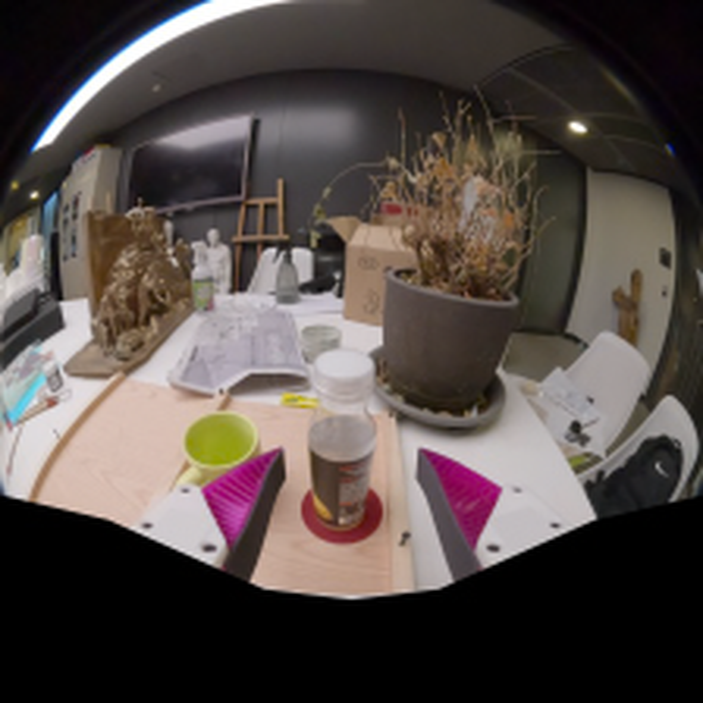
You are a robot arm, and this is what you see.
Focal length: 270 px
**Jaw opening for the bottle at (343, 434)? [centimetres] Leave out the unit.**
4.7

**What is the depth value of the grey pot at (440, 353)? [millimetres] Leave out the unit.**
367

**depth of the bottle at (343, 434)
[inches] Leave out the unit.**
7.1

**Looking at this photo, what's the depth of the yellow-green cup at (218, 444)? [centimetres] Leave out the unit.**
26.6

